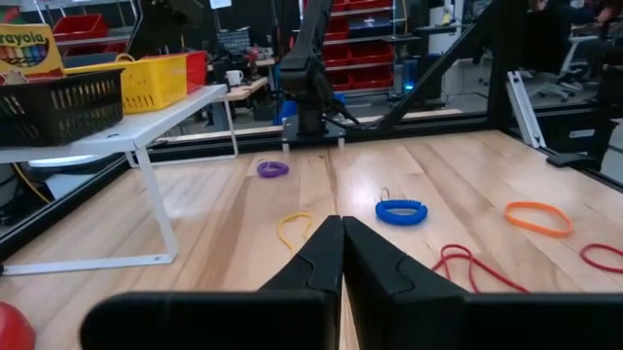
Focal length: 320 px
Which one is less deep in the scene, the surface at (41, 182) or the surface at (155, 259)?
The surface at (155, 259).
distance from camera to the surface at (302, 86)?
21.9 inches.
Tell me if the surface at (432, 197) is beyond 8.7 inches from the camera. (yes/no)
Yes.
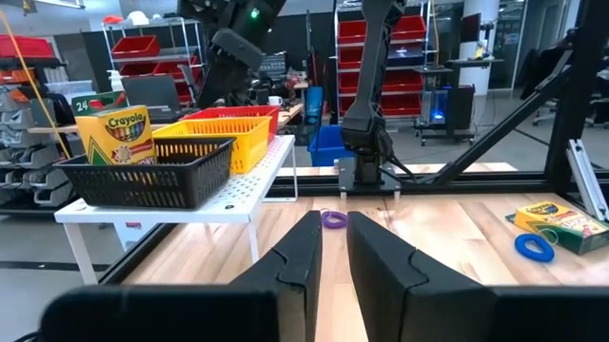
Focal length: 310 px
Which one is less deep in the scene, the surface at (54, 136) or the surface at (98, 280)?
The surface at (98, 280).
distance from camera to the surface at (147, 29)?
162.0 inches.
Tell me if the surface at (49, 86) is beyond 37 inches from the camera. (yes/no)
Yes.
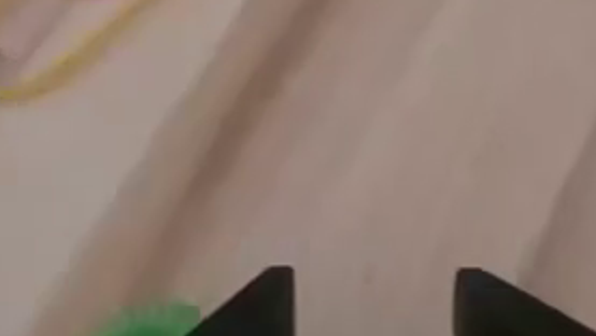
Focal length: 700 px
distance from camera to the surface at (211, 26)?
7.2 inches.
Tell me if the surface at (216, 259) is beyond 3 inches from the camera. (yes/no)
Yes.
